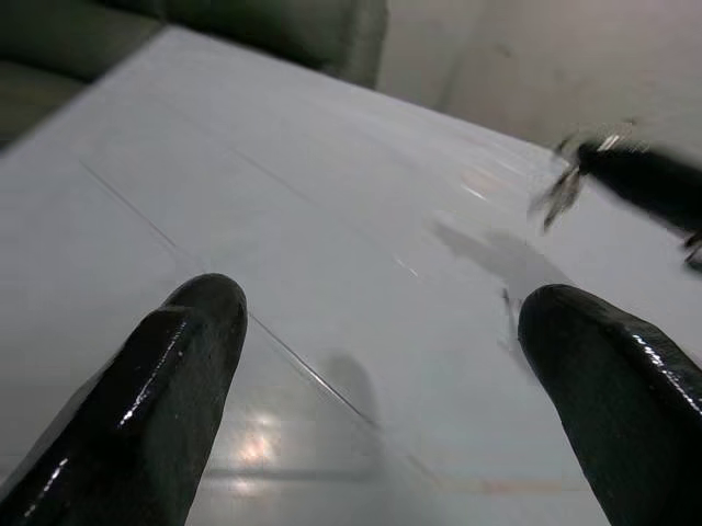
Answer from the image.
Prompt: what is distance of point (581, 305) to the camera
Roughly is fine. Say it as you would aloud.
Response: Eight centimetres.

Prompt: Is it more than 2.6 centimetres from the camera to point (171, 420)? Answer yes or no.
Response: Yes.

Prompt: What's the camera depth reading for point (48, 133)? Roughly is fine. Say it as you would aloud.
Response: Twenty-five centimetres.

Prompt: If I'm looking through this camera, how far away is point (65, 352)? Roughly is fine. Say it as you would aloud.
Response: Thirteen centimetres.

